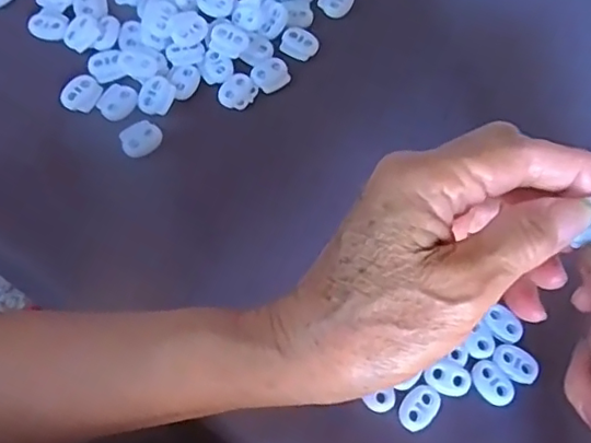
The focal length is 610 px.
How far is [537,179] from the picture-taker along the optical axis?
215 millimetres

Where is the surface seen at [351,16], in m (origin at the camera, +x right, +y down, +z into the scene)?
(0.035, -0.127, 0.378)

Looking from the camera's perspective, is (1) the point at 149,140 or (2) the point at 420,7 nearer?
(1) the point at 149,140

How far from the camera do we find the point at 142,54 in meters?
0.346

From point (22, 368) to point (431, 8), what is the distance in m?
0.308

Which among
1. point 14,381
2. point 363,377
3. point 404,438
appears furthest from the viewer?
point 404,438

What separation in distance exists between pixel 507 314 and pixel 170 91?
0.217m

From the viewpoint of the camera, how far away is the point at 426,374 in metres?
0.298

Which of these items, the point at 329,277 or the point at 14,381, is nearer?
the point at 329,277

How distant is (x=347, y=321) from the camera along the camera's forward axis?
19.6 centimetres

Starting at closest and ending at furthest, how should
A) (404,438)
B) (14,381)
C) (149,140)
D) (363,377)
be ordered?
(363,377) → (14,381) → (404,438) → (149,140)

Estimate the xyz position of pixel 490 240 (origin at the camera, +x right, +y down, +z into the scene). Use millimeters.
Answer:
(65, 6, 203)

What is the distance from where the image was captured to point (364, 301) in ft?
0.645

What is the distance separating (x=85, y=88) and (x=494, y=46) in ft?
0.802

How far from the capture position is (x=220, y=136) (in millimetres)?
357

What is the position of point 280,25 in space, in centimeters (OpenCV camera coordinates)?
(-0.9, -11.7, 36.4)

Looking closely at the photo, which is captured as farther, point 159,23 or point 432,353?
point 159,23

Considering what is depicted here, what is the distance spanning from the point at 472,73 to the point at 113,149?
217 mm

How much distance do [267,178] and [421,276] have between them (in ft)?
0.615

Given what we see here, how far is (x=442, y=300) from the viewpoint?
19.4 cm

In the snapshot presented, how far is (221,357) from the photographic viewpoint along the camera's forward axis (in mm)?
210

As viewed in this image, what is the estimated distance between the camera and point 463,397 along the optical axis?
0.296 m

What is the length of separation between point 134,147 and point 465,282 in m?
0.204
